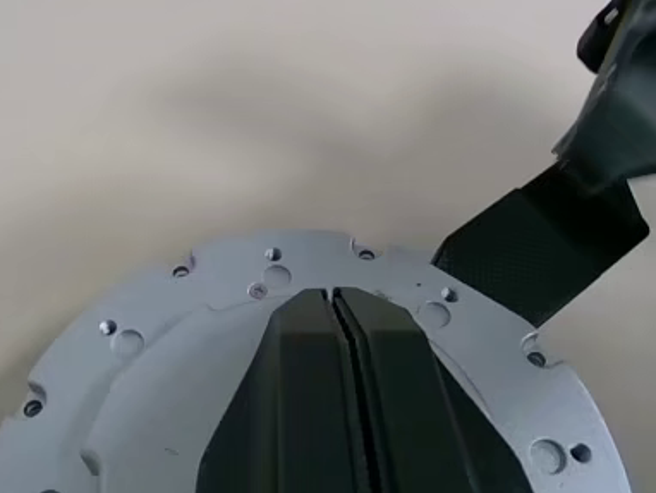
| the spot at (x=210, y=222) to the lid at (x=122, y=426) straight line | 0.098 metres. |
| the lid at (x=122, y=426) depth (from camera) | 0.092 metres. |
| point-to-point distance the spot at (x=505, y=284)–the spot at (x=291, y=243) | 0.040 metres. |
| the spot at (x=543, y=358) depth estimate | 0.112 metres. |
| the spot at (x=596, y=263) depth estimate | 0.125 metres. |
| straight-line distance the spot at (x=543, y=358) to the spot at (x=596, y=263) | 0.024 metres. |
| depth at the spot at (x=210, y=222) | 0.185 metres. |
